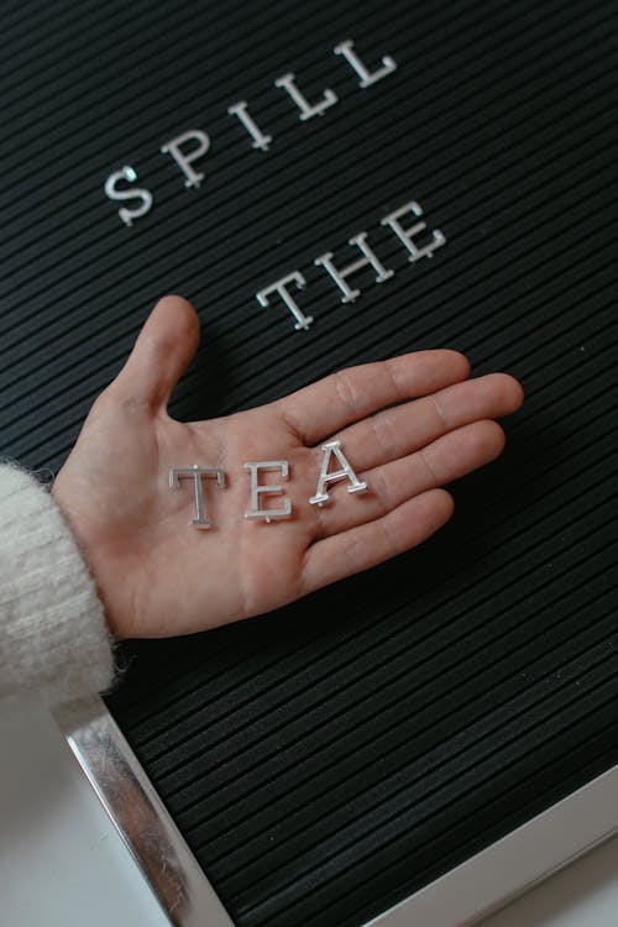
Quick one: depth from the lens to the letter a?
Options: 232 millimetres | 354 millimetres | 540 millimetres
540 millimetres
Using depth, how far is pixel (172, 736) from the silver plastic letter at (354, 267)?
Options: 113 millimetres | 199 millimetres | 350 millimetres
199 millimetres
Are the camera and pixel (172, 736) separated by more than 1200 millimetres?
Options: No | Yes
No
